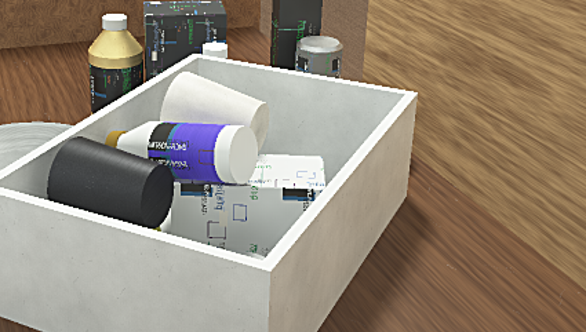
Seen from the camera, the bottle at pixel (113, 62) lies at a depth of 106.1 cm.
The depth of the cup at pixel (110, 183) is 72.0 cm.
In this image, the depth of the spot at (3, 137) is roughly 103.4 cm.
